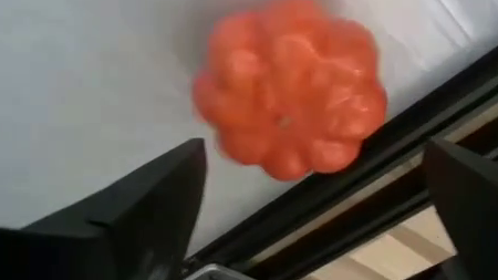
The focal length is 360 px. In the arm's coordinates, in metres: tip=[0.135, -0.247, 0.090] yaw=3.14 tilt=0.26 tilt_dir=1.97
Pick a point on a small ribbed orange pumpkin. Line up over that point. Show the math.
Small ribbed orange pumpkin: pixel (291, 85)
Where the gripper would land: (302, 98)
Error right in the image ≈ -0.004 m
Error up in the image ≈ 0.005 m
Image right, in the arm's axes = (cos(yaw), sin(yaw)) = (cos(3.14), sin(3.14)) = (-1.000, 0.002)
Image up, in the arm's axes = (-sin(yaw), cos(yaw)) = (-0.002, -1.000)
Move = error right × image right + error up × image up = -0.004 × (-1.000, 0.002) + 0.005 × (-0.002, -1.000) = (0.004, -0.005) m
Target = tip + move = (0.135, -0.247) + (0.004, -0.005) = (0.139, -0.252) m
Length of the move = √(0.004² + (-0.005)²) = 0.006 m
Lined up before the move (within 0.02 m)? 0.006 < 0.02, so yes
